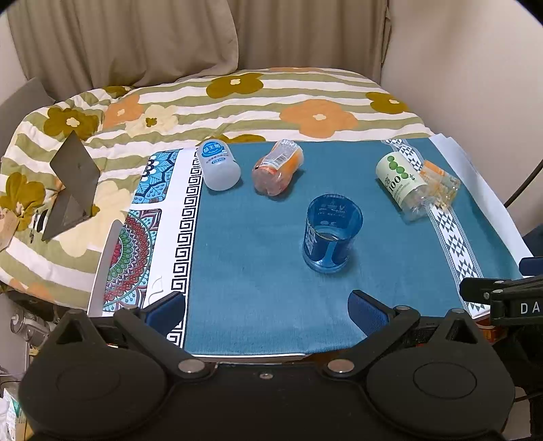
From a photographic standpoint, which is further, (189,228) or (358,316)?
(189,228)

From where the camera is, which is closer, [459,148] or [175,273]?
[175,273]

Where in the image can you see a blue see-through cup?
(331, 235)

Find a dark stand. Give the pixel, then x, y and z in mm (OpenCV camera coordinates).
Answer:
[73,189], at (-557, -146, 578)

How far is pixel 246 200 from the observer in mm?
406

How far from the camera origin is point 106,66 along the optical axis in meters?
0.970

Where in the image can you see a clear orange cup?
(439, 183)

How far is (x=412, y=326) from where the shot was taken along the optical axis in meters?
0.080

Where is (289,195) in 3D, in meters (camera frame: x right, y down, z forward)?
(0.037, -0.073, 0.410)

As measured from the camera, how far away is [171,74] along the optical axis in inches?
44.77

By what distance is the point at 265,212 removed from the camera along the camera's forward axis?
392 mm

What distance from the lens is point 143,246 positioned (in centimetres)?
36.4

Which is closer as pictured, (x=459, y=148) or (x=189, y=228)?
(x=189, y=228)

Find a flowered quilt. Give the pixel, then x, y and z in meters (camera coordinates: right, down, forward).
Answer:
(272,98), at (0.024, -0.578, 0.932)

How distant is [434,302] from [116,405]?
378 mm

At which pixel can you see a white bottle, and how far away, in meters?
(218, 165), 0.375 meters

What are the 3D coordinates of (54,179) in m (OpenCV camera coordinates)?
(-0.794, -0.228, 0.697)

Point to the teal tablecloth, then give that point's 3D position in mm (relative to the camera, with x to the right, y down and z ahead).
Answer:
(258,278), at (-11, 49, 333)

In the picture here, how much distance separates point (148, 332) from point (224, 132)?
86.4cm

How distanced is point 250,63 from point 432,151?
1.146 metres

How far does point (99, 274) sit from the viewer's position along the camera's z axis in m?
0.303

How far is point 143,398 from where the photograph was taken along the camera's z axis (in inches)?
1.84

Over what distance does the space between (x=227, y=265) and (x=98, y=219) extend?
0.524 metres
